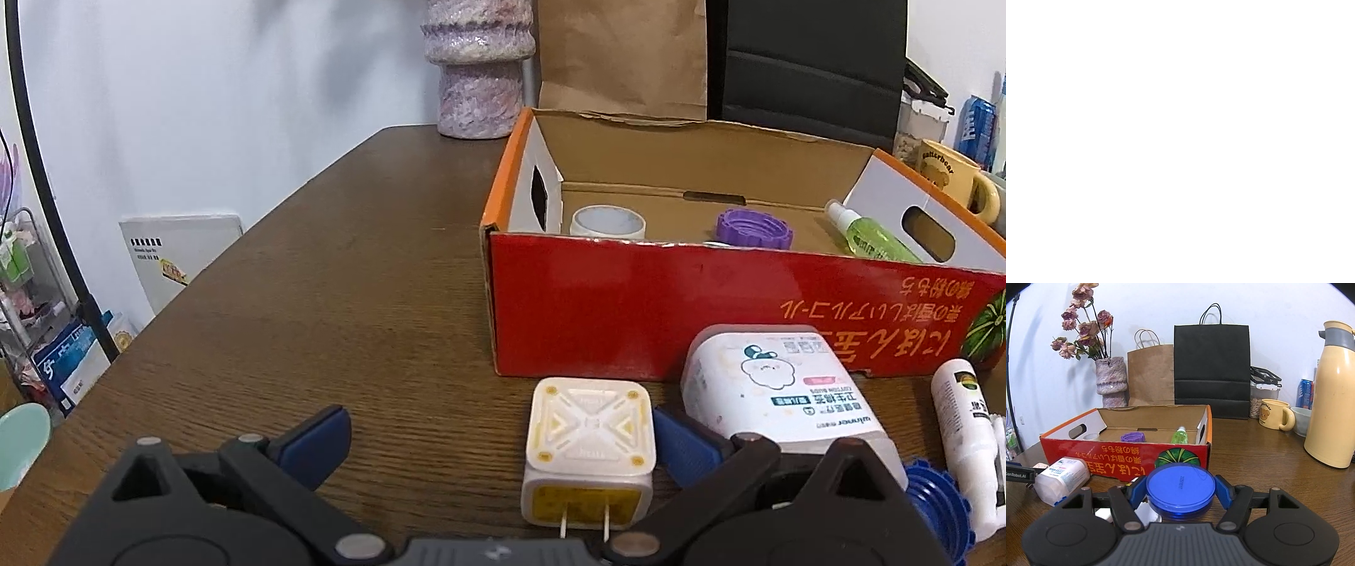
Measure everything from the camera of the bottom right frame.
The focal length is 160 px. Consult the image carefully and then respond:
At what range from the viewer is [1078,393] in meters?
0.757

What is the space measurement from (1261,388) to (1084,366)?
837 millimetres

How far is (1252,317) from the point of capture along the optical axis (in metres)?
0.457

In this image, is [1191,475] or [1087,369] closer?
[1191,475]

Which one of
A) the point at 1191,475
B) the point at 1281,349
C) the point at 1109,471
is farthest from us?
the point at 1281,349

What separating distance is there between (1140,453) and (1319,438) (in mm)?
350

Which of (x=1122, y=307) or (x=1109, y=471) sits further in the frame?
(x=1122, y=307)

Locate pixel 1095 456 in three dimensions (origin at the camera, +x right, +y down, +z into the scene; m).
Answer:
(-0.130, 0.025, 0.223)

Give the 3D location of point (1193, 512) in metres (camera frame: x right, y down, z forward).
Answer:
(0.009, 0.051, 0.106)

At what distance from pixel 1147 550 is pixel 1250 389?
0.548 m

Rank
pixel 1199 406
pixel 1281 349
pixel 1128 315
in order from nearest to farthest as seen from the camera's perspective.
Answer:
pixel 1199 406 → pixel 1281 349 → pixel 1128 315

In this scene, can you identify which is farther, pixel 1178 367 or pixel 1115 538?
pixel 1178 367

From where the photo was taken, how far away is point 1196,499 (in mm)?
111

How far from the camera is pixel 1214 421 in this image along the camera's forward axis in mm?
507

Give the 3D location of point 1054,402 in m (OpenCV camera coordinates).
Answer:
(-0.852, -0.256, 0.819)

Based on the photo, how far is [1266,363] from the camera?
1.737 ft

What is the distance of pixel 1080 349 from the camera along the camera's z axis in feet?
1.634

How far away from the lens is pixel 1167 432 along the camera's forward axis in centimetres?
42.0

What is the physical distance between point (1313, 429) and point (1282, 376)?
0.375 m

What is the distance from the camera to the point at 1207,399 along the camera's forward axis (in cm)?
52.7

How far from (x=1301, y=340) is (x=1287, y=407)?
37.7 cm

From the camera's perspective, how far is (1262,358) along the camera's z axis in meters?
0.526

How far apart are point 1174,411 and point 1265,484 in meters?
0.282
